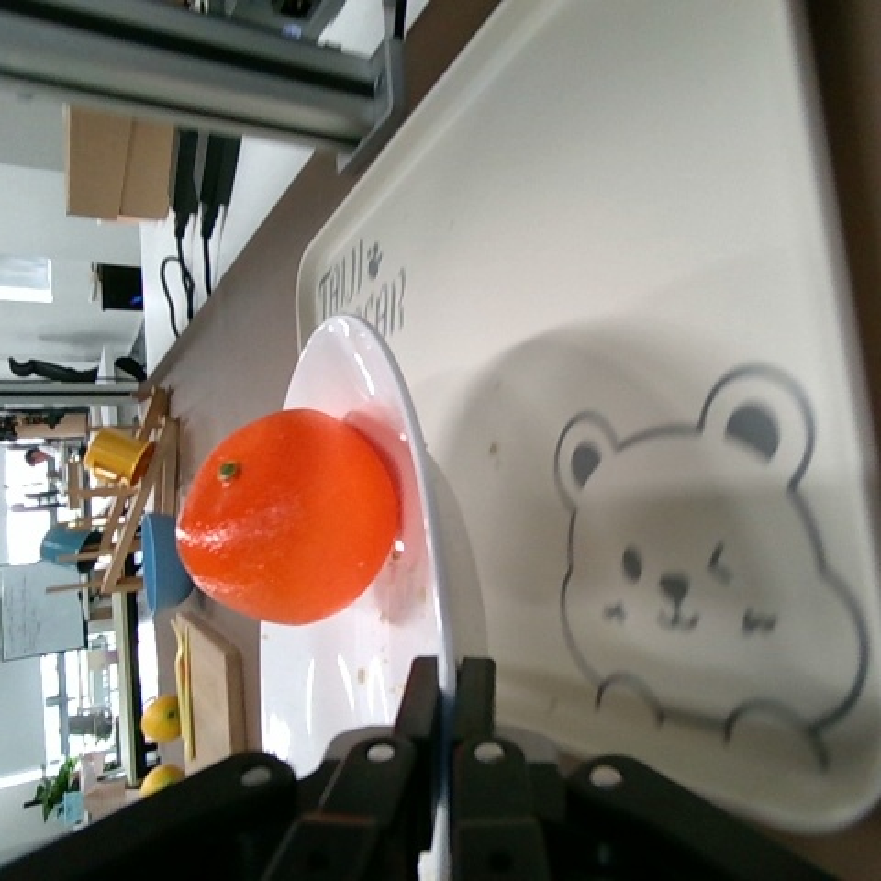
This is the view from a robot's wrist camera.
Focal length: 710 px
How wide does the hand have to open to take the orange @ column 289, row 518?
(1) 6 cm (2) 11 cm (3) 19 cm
1
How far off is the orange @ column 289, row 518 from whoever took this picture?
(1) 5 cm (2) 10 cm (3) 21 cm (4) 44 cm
3
